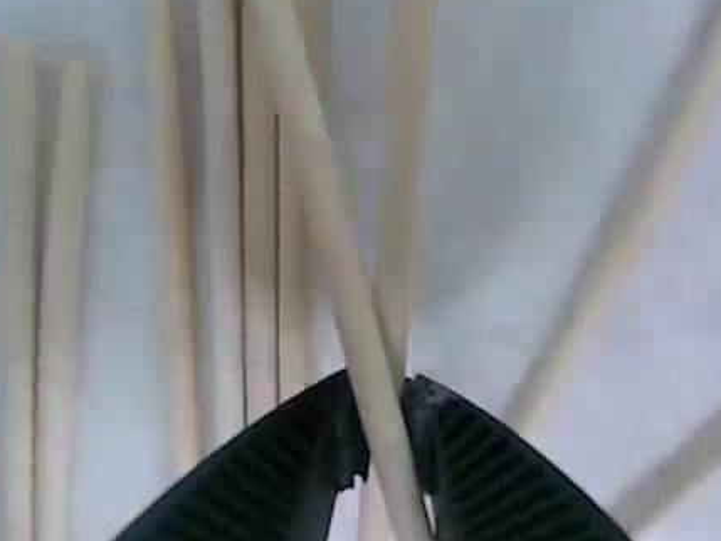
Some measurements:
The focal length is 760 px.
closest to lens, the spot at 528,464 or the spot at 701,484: The spot at 528,464.
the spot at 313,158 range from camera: 5.0in.
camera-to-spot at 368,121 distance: 5.2in.
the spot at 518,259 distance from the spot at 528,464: 1.8in.
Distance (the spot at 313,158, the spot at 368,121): 0.5in.
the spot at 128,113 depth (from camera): 5.2in.
